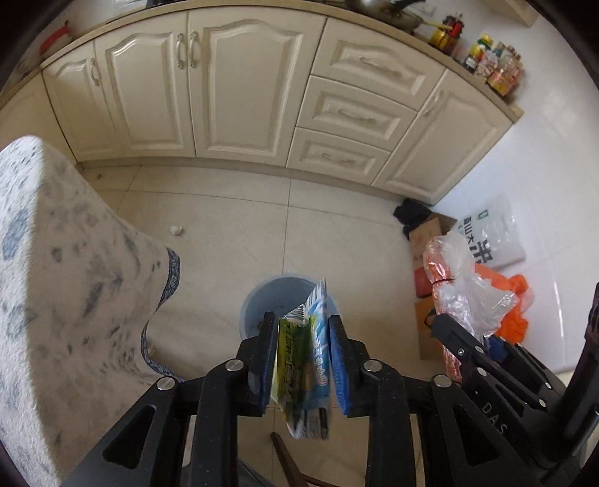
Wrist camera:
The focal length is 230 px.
Comparing how far the point at x=325, y=361 and the blue trash bin at x=277, y=296 are from the camera, the nearer is the point at x=325, y=361.
The point at x=374, y=388 has a depth from the camera of 0.067 m.
The point at x=408, y=309 appears at a camera distance of 0.902 m.
As for the point at x=410, y=96 and the point at x=321, y=378, the farther away is the point at x=410, y=96.
Depth-wise, the point at x=273, y=97 exceeds the point at x=125, y=343 by 0.450 m.
The real-world distance between the point at x=321, y=378 and the blue trash bin at x=277, y=296 is approximately 0.583 m.
The 3D distance between the point at x=410, y=96 and the point at x=374, y=388 comes to 0.849 m.
